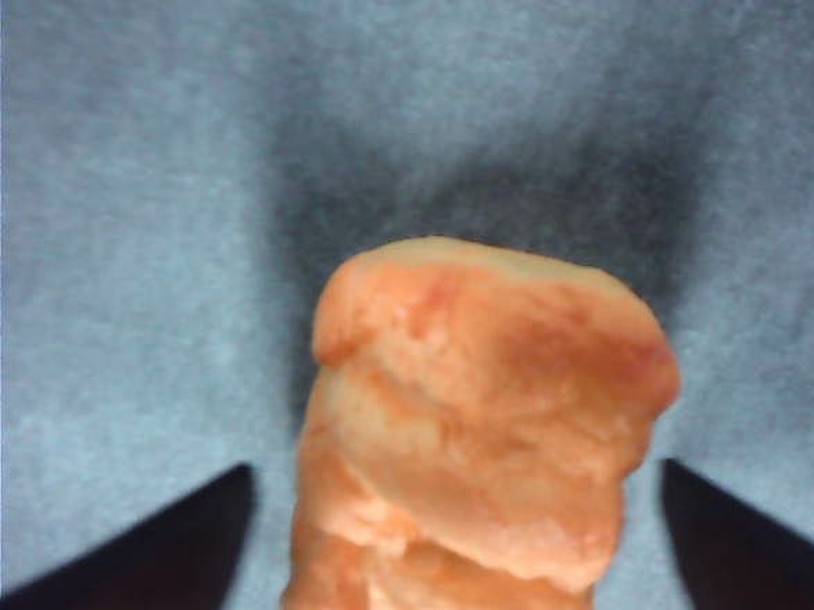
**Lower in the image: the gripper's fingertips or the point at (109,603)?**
The point at (109,603) is lower in the image.

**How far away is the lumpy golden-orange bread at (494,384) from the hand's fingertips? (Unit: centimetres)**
The lumpy golden-orange bread at (494,384) lies roughly 4.6 centimetres from the fingertips.

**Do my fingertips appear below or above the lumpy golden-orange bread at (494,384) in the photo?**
In the photo, the fingertips are below the lumpy golden-orange bread at (494,384).

